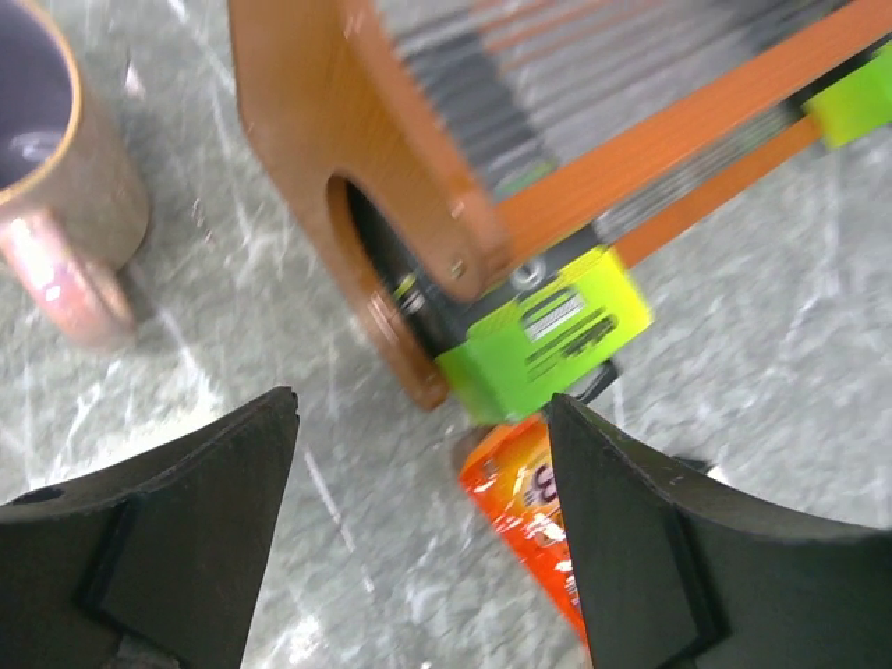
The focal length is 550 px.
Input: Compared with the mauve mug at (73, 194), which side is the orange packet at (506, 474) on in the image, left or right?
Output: right
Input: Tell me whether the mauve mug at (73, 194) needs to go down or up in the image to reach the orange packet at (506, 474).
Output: down
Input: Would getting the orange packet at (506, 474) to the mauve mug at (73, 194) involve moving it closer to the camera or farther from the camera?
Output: closer
